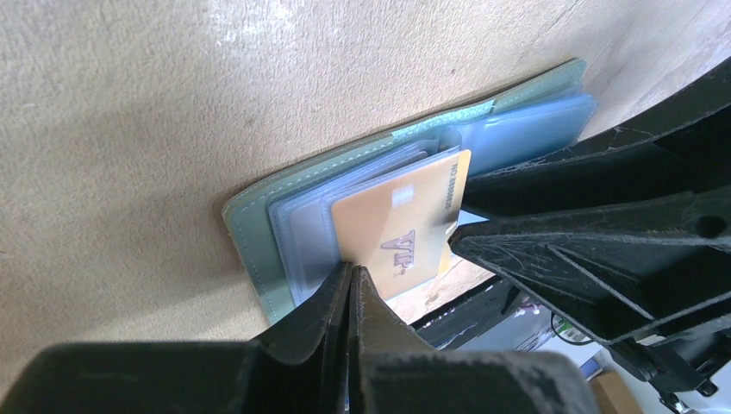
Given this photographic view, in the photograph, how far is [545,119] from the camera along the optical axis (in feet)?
0.51

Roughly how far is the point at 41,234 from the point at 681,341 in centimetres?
43.0

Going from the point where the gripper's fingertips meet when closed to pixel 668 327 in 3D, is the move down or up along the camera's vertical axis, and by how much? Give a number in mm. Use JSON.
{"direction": "down", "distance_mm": 23}

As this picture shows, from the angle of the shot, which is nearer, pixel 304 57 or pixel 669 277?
pixel 304 57

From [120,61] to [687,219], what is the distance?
15.7cm

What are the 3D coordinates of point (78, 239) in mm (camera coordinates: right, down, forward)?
(-71, 7, 88)

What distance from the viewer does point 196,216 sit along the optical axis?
10.4 cm

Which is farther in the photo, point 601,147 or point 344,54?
point 601,147

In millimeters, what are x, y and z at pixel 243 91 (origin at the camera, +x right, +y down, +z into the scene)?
(-30, -28, 87)

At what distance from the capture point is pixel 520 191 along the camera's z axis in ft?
0.52

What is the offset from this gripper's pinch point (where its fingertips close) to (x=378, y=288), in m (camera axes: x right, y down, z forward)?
(0.011, 0.011, 0.021)

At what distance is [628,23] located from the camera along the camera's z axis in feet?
0.54

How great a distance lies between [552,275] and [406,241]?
6.1 centimetres

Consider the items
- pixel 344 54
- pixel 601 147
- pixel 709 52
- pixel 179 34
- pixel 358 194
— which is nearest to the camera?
pixel 179 34

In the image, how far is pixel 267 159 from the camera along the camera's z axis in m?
0.10

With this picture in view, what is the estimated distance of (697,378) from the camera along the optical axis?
302 mm

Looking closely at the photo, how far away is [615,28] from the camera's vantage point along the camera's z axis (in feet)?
0.52

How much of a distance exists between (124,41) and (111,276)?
0.07 meters

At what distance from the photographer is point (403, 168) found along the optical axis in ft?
0.42

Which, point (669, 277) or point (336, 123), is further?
point (669, 277)

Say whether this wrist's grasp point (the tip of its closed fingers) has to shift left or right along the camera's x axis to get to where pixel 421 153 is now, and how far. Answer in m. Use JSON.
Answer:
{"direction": "right", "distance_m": 0.026}

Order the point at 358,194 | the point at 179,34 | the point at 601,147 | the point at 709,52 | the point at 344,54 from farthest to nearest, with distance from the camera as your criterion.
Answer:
the point at 709,52 → the point at 601,147 → the point at 358,194 → the point at 344,54 → the point at 179,34

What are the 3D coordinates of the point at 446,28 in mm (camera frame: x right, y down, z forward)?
(22, -53, 108)

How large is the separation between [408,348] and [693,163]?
14.1 centimetres

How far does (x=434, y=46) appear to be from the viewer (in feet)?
0.36

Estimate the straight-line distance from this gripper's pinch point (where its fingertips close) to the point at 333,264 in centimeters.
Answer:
0.9
